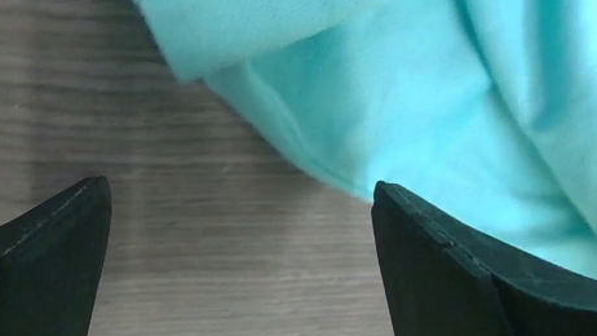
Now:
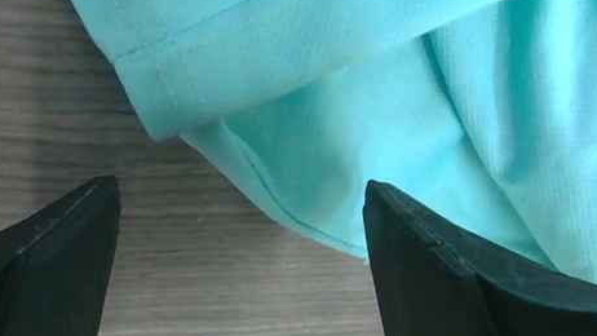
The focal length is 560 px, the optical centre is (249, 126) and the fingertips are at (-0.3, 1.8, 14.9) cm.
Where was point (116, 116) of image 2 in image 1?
[142, 63]
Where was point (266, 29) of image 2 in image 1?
out of view
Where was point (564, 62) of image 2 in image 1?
out of view
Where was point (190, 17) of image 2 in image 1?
out of view
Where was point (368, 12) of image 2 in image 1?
out of view
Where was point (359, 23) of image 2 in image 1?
out of view
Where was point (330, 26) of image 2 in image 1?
out of view
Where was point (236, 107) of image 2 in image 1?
[261, 49]
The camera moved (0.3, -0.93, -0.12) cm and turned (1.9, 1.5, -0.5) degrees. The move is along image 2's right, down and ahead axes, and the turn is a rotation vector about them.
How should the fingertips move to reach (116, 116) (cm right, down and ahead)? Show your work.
Same point in image 1: (142, 63)
Lens distortion: small
With the camera's turn undone = (142, 63) rotated by (-1.9, -1.5, 0.5) degrees = (128, 80)
Parallax in y = 80 - 116 = -36 px
Pixels from centre = 80 - 126 = -46 px
Depth = (focal length * move down - pixels from centre * move ahead) / parallax = (560 * (-0.93) - (-46) * (-0.12)) / (-36) = (-520.8 - 5.52) / (-36) = -526.32 / (-36) = 14.6 cm
Right of the camera = (x - centre x) * depth / focal length = (116 - 249) * 14.6 / 560 = -3.5 cm
Down from the camera = (y - centre y) * depth / focal length = (116 - 126) * 14.6 / 560 = -0.3 cm
Offset = (right, down, depth) - fingertips = (-3.5, -0.3, 14.6) - (-0.3, 1.8, 14.9) = (-3.2, -2.1, -0.3) cm
If I closed now, would that point be between the fingertips? maybe
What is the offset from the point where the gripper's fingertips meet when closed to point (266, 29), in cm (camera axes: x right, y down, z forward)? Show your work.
Same point in image 1: out of view, so can't triangulate
Depth by eye ~ 13.3 cm
Right of the camera = (x - centre x) * depth / focal length = (266 - 249) * 13.3 / 560 = 0.4 cm
Down from the camera = (y - centre y) * depth / focal length = (29 - 126) * 13.3 / 560 = -2.3 cm
Offset = (right, down, depth) - fingertips = (0.4, -2.3, 13.3) - (-0.3, 1.8, 14.9) = (0.7, -4.1, -1.6) cm
If I closed now, would that point be between the fingertips? no
